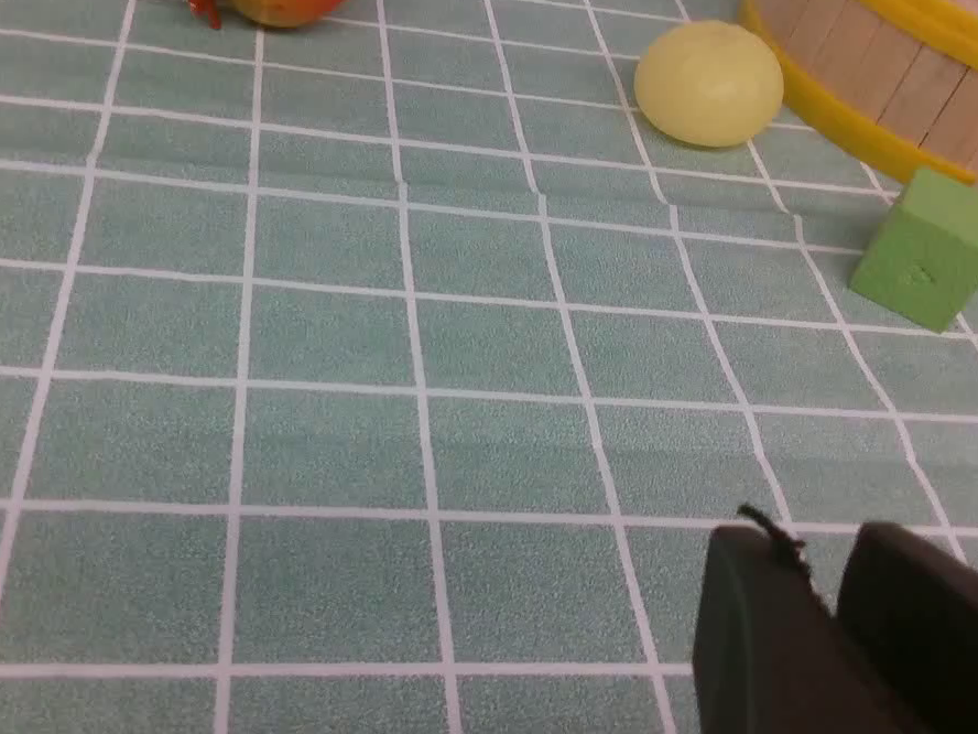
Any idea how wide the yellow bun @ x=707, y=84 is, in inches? That'd be about 2.2 in.
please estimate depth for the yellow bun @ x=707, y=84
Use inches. 14.5 in, roughly.
